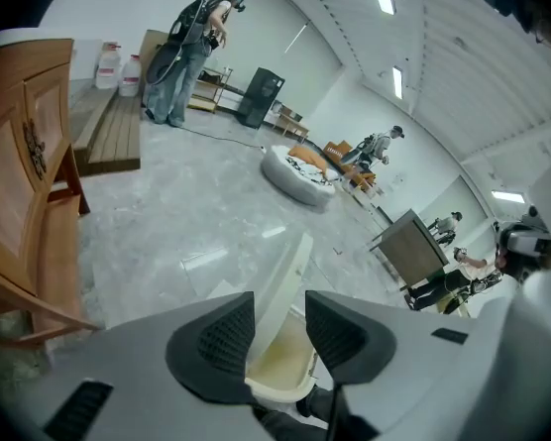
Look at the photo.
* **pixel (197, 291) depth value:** 59 centimeters.
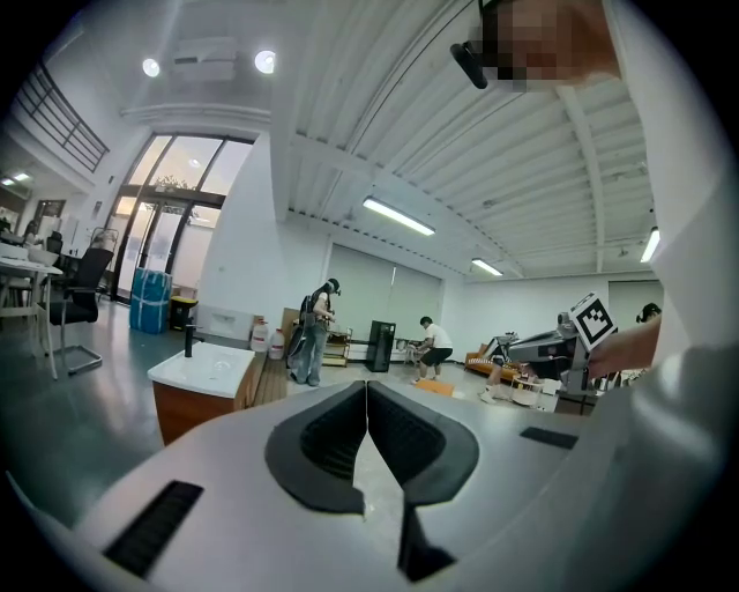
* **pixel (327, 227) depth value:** 352 centimeters.
